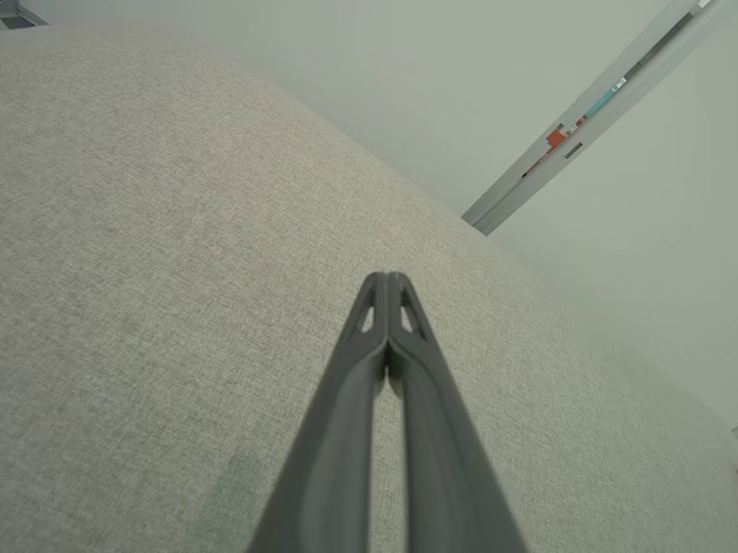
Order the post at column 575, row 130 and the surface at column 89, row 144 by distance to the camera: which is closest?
The surface at column 89, row 144, it seems.

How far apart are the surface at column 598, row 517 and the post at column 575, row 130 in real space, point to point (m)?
roughly 0.615 metres

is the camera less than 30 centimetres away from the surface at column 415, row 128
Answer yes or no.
no

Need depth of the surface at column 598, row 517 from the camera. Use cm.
25.0 centimetres from the camera.

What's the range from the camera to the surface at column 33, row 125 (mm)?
I'd estimate 197 millimetres.

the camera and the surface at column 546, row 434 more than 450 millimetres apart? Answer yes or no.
no

